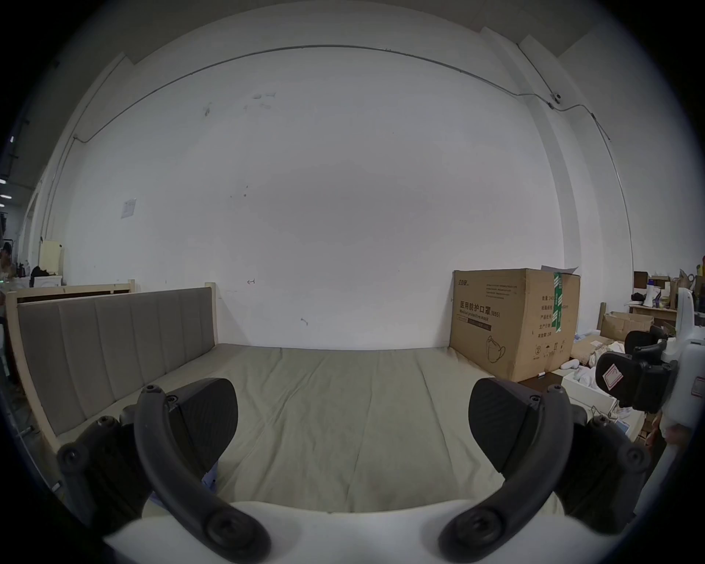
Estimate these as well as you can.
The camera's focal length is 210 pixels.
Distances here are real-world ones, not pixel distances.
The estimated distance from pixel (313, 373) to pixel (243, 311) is 61 cm.
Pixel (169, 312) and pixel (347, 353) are 95 cm apart.
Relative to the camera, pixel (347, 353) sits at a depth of 114 cm.
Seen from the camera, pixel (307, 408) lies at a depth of 58 cm.
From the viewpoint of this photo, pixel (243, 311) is 115 cm away.
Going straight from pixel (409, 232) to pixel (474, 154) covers 93 cm.
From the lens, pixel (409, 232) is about 123 cm away.
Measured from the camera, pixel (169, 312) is 69 cm away.
